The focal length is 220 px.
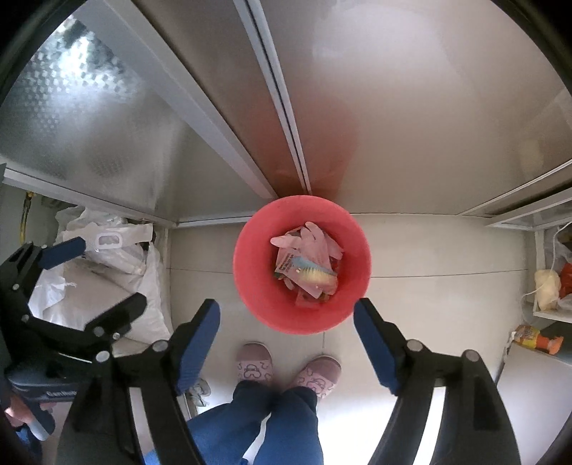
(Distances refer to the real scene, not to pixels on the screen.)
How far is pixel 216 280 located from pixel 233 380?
0.297 meters

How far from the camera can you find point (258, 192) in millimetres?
296

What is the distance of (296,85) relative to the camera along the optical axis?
4.37 inches

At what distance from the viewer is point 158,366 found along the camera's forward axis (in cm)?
5.8

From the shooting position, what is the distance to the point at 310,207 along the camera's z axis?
337mm

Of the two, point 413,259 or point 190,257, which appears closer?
point 413,259

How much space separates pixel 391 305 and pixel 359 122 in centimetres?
44.3

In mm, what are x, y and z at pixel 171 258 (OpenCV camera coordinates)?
(-344, 47, 574)

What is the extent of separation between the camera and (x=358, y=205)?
41.4cm

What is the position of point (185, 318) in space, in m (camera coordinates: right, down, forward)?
(-0.298, 0.218, 0.553)

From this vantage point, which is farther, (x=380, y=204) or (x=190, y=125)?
(x=380, y=204)

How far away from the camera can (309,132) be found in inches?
6.64

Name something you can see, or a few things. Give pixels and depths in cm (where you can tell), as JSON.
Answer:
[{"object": "red bucket", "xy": [250, 286], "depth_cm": 34.6}, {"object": "teal scrub brush", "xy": [315, 273], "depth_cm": 43.0}, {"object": "orange toy", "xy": [536, 338]}]

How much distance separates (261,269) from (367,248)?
210 millimetres

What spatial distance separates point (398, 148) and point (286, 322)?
29.3cm

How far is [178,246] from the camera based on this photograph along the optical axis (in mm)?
574

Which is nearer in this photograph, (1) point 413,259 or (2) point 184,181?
(2) point 184,181

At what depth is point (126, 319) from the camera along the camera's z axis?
8.8 centimetres
